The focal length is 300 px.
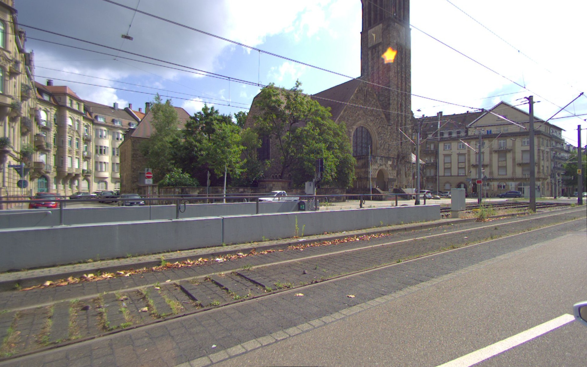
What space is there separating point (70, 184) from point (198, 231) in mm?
68393

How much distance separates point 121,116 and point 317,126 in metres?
58.9

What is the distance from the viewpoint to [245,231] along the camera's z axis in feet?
24.3

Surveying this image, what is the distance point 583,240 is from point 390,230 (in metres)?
5.00

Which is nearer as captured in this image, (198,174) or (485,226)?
(485,226)

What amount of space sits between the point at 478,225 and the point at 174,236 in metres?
10.6

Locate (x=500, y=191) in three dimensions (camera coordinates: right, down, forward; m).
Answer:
(48.62, 1.28, 71.57)

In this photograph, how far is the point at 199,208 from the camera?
14717mm

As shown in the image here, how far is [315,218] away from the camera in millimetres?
8802

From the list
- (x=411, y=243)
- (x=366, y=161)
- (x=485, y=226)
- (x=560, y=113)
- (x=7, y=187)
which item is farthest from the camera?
(x=366, y=161)

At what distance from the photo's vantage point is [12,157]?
1208 inches

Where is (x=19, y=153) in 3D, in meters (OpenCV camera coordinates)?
(-30.82, -3.40, 33.59)

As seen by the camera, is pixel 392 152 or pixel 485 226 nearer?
pixel 485 226

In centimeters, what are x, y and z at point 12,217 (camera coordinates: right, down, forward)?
(-1003, 108, 1068)

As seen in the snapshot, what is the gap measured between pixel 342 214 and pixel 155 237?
18.0 feet

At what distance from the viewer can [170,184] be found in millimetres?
27735

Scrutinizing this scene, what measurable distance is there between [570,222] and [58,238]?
16487mm

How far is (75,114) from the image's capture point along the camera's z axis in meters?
59.5

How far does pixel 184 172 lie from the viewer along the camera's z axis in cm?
3196

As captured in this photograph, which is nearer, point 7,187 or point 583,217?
point 583,217

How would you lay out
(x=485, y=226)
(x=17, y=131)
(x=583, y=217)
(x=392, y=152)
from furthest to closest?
(x=392, y=152) > (x=17, y=131) > (x=583, y=217) > (x=485, y=226)

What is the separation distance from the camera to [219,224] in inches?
275

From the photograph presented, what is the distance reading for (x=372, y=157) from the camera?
47609 millimetres
